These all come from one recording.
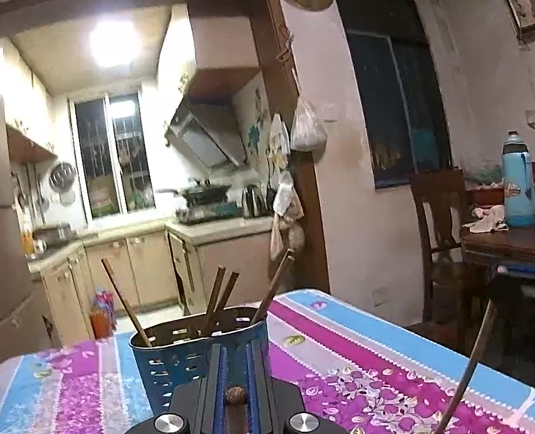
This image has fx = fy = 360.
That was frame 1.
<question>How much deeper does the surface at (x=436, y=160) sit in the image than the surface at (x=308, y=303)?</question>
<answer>Approximately 140 cm.</answer>
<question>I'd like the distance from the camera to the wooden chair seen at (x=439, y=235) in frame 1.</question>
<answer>Approximately 195 cm.</answer>
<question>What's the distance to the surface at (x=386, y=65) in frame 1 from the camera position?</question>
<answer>Approximately 198 cm.</answer>
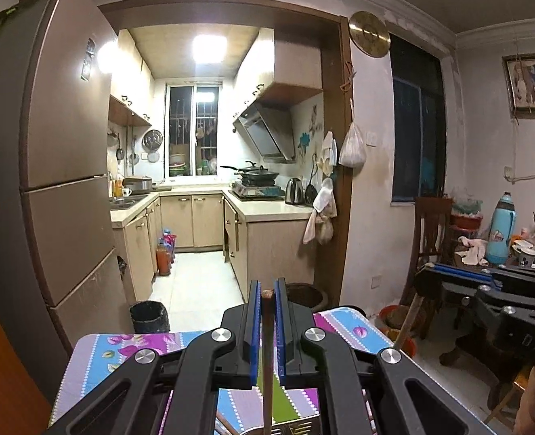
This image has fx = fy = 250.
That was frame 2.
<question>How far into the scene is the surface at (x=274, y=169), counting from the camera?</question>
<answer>Approximately 260 cm.</answer>
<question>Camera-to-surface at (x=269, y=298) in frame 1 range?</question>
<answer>Approximately 37 cm.</answer>
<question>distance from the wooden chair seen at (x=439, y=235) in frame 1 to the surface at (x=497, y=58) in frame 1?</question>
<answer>Approximately 126 cm.</answer>
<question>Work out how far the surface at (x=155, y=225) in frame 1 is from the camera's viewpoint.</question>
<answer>Approximately 311 cm.</answer>
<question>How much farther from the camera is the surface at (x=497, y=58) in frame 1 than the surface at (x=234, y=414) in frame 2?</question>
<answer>146 cm.</answer>
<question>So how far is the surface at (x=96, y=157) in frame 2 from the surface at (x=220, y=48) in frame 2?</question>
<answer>Approximately 196 cm.</answer>
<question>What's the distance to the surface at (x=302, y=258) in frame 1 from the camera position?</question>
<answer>Approximately 184 cm.</answer>
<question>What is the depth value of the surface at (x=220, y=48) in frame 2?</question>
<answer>Approximately 209 cm.</answer>
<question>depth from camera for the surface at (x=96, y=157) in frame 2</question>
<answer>Approximately 83 cm.</answer>
